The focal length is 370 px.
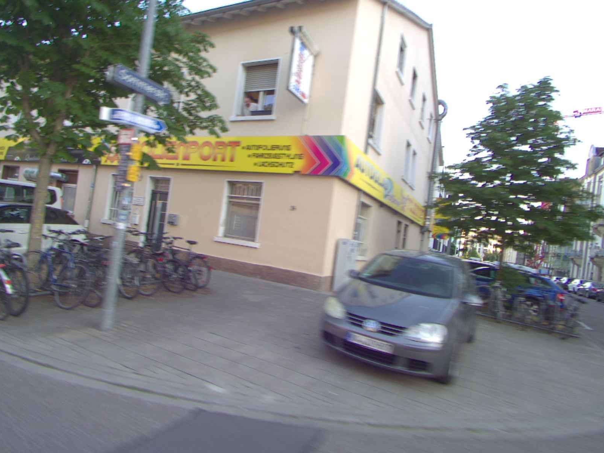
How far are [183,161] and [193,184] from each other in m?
0.79

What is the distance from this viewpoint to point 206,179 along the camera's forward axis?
38.6 ft

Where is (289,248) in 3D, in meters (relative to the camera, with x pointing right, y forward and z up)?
(-0.35, 10.20, -0.60)

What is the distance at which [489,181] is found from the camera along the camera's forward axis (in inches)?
438

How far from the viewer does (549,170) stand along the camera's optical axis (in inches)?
414

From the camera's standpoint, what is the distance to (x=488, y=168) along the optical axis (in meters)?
11.0

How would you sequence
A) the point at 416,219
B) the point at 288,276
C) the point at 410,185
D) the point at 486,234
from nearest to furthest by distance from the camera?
the point at 288,276, the point at 486,234, the point at 410,185, the point at 416,219

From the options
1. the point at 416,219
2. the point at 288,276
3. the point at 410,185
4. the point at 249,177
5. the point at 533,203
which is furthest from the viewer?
the point at 416,219

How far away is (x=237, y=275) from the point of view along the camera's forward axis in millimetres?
10799

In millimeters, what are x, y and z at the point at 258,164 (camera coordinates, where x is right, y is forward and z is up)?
(-1255, 10685, 1705)

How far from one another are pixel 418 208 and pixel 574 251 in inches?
1699

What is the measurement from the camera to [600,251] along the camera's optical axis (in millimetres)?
43050

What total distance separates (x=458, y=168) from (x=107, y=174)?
40.7 feet

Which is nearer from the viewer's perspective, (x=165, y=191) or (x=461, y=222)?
(x=461, y=222)

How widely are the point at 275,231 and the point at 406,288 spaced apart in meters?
5.60

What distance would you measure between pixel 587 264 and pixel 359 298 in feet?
185

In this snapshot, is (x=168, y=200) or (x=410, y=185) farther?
(x=410, y=185)

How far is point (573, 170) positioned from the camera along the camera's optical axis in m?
10.2

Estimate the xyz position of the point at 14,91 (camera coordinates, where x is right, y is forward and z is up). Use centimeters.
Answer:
(-629, 813, 284)

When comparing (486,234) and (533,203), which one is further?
(486,234)

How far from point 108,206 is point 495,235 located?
14.2 metres

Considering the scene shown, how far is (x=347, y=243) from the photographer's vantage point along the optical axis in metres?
10.1

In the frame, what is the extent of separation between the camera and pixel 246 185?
446 inches
